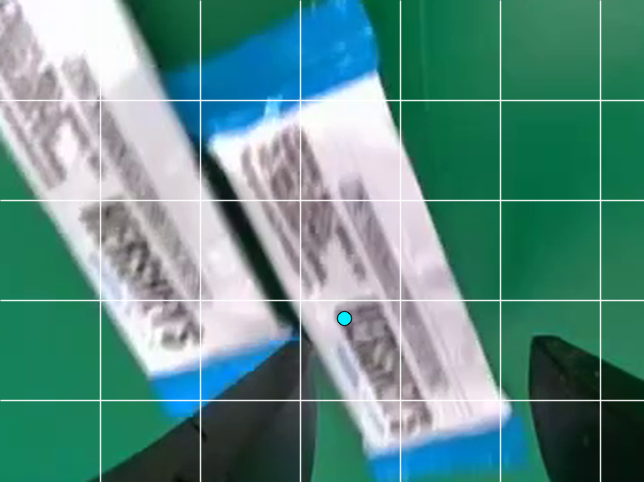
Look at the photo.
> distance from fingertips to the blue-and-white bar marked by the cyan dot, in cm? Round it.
Approximately 2cm.
